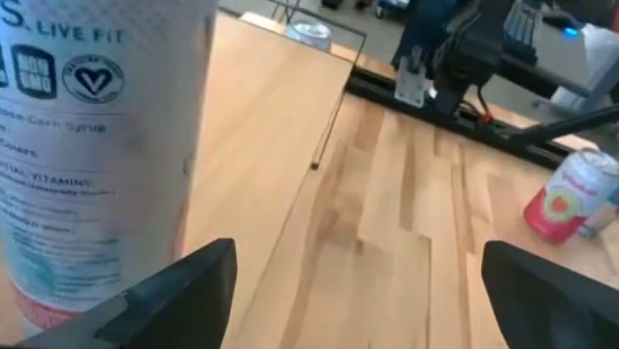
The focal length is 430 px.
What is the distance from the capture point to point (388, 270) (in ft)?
1.459

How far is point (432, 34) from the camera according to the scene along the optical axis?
3.277 feet

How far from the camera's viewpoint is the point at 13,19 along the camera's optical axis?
0.246 ft

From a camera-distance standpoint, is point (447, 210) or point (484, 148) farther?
point (484, 148)

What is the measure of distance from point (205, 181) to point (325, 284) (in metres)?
0.198

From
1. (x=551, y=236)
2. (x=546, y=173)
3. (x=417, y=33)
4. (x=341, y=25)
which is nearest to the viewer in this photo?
(x=551, y=236)

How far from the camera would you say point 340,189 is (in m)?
0.525

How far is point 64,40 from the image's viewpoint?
78mm

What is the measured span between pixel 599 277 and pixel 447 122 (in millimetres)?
320

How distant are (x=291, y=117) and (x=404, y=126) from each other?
1.266ft

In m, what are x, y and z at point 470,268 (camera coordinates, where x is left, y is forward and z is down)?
(-0.185, 0.480, 0.108)

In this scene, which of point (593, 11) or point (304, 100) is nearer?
point (593, 11)

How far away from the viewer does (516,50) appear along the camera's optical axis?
94.2 cm

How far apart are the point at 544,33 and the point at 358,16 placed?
2748mm

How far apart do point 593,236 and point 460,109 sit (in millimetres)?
289

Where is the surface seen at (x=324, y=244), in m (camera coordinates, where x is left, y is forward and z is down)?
(-0.016, 0.449, 0.074)

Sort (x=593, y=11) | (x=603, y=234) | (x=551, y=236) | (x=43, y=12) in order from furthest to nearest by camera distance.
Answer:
(x=603, y=234), (x=551, y=236), (x=593, y=11), (x=43, y=12)

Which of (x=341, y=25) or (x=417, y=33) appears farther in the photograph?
(x=341, y=25)

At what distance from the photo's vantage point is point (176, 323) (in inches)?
2.88

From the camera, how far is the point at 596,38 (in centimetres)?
295.1

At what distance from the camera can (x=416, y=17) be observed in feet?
3.294

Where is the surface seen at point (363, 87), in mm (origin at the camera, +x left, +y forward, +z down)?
(-93, 721, -147)

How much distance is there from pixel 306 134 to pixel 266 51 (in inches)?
5.13
